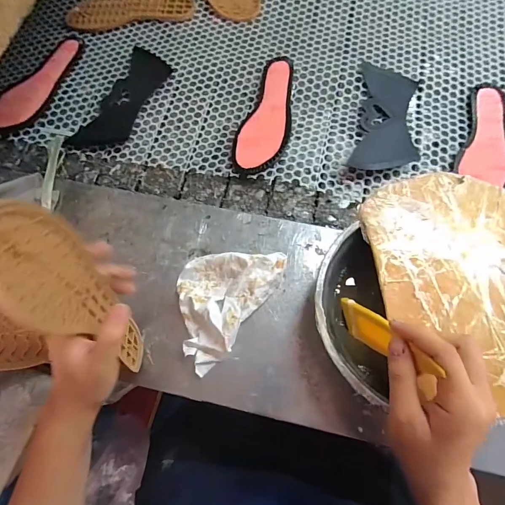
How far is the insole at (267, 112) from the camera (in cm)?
52.0
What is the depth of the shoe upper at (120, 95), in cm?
55.6
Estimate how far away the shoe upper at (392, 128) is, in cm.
51.5
